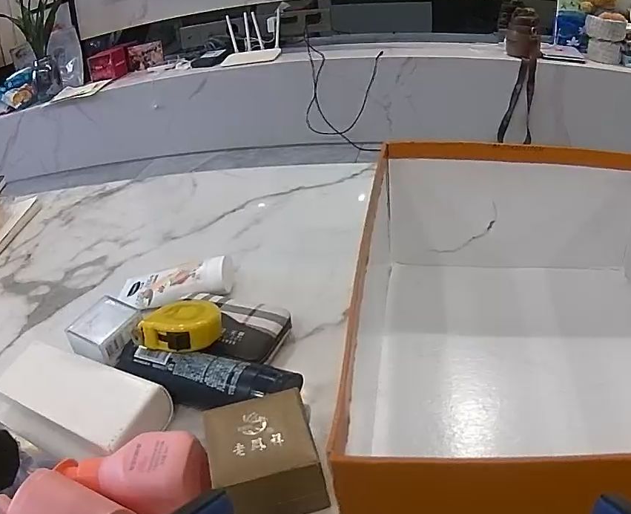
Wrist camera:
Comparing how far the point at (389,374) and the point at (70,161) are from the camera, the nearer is the point at (389,374).
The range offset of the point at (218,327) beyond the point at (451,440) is 7 centimetres.
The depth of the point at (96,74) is 211 centimetres.
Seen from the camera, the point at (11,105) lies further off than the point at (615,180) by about 166 centimetres.
